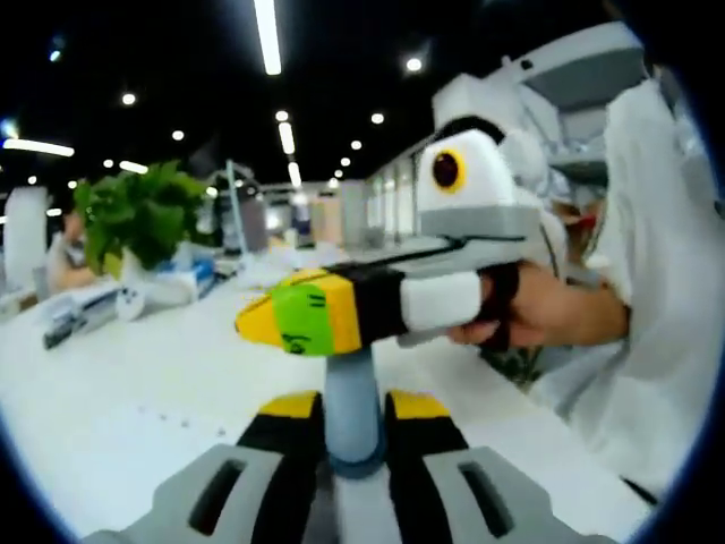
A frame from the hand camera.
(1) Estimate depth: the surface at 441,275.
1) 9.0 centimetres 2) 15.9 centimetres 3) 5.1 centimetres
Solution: 1)
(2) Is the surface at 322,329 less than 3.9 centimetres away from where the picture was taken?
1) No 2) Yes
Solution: 1)
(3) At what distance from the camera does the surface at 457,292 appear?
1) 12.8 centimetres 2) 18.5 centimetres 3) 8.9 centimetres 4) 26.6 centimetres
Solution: 3)
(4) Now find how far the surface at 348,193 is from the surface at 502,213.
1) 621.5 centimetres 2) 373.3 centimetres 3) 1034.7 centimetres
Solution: 1)
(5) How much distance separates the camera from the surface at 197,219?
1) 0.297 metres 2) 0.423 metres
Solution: 2)
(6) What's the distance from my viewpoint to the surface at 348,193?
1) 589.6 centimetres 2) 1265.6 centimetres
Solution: 1)
